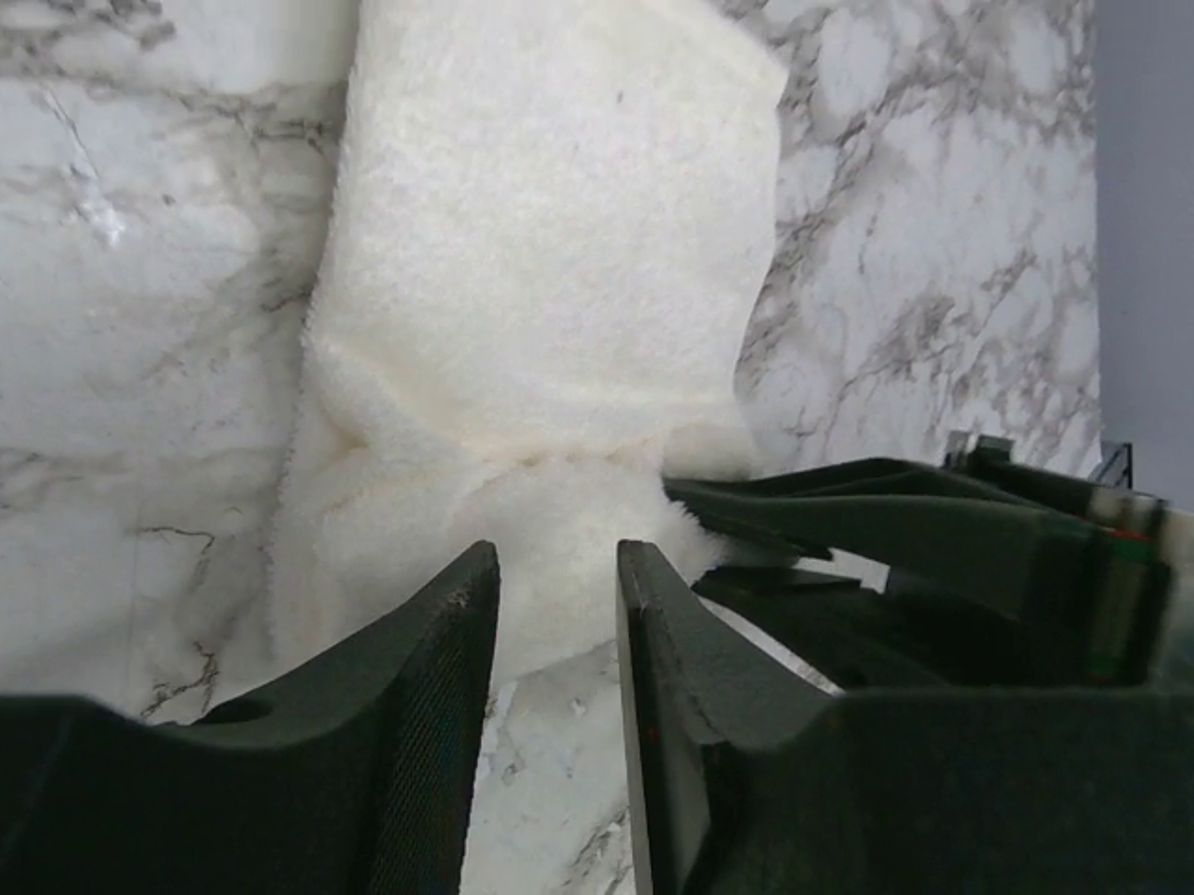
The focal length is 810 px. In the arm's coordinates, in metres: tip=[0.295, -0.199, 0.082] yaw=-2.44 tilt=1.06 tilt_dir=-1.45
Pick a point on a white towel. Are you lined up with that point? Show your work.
White towel: pixel (551, 232)
Spot straight below the gripper: (405, 530)
Error right in the image ≈ 0.049 m
Error up in the image ≈ 0.075 m
Image right, in the arm's axes = (cos(yaw), sin(yaw)) = (cos(-2.44), sin(-2.44)) = (-0.764, -0.645)
Image up, in the arm's axes = (-sin(yaw), cos(yaw)) = (0.645, -0.764)
Move = error right * image right + error up * image up = 0.049 * (-0.764, -0.645) + 0.075 * (0.645, -0.764) = (0.011, -0.089) m
Goal = tip + move = (0.295, -0.199) + (0.011, -0.089) = (0.306, -0.288) m
Distance to move = sqrt(0.011^2 + (-0.089)^2) = 0.090 m
Lined up (within 0.02 m)? 0.090 >= 0.02, so no
